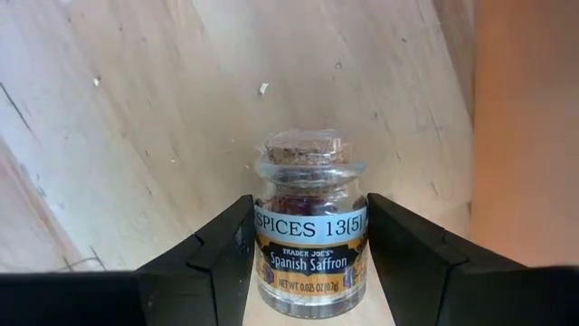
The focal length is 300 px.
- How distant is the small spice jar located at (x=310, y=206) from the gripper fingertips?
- Something like 0.025 m.
